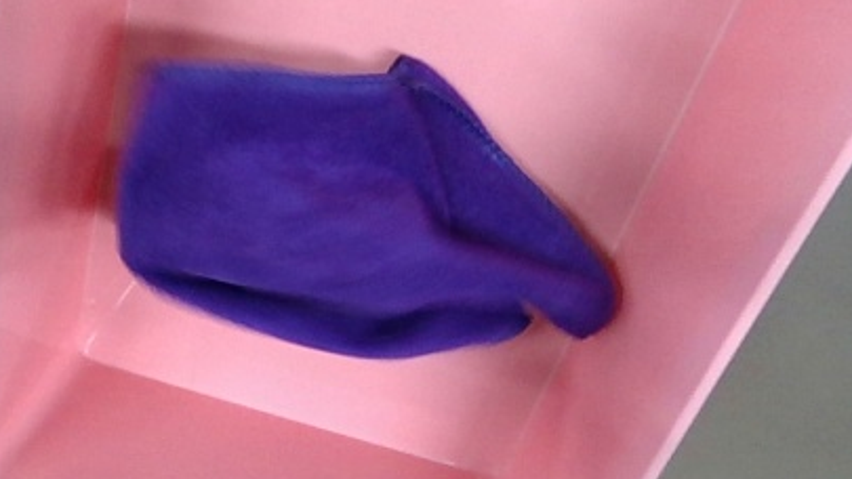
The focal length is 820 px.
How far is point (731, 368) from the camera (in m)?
0.36
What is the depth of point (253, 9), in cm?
31.8
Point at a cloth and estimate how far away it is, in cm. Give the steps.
Pixel: (343, 215)
Edge pixels: (118, 214), (551, 203)
Size in the image = sqrt((551 - 118)^2 + (214 - 203)^2) = 433 px
Real size: about 17.2 cm
Depth = focal length * real size / size in the image = 820 * 17.2 / 433 = 32.6 cm
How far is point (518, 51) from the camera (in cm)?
31.5
